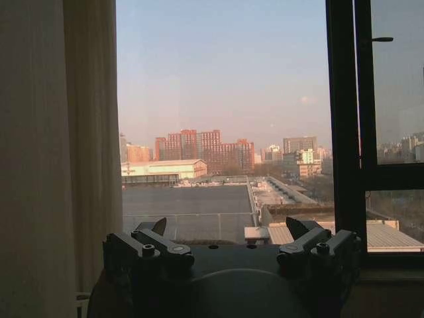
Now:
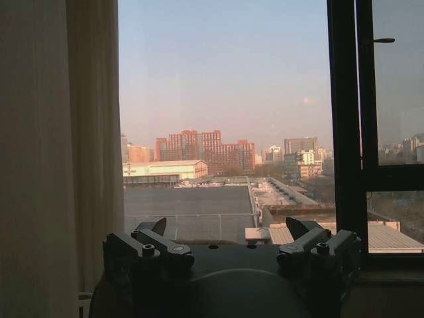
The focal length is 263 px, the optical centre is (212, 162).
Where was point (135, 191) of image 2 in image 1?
[134, 190]
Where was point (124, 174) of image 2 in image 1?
[123, 174]
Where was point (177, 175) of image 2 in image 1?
[177, 175]
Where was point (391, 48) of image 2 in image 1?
[390, 46]
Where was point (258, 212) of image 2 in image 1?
[257, 211]
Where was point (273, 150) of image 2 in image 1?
[272, 149]
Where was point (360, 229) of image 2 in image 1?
[359, 229]
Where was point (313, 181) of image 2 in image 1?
[312, 180]
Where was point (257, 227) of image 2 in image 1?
[256, 226]
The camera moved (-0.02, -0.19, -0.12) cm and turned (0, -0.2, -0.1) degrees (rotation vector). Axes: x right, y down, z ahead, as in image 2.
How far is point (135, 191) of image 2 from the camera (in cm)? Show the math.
Same point in image 1: (134, 190)
Lens distortion: small
Without the rotation = (134, 190) rotated by (0, 0.2, 0.1) degrees = (135, 190)
Parallax in y = 190 − 191 = -1 px, too small to triangulate
Depth by eye ≈ 142.7 cm
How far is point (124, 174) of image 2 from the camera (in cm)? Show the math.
Same point in image 1: (123, 174)
Lens distortion: small
Without the rotation = (123, 174) rotated by (0, 0.2, 0.1) degrees = (124, 174)
Parallax in x = 124 − 124 = 0 px, too small to triangulate
Depth by eye ≈ 142.3 cm
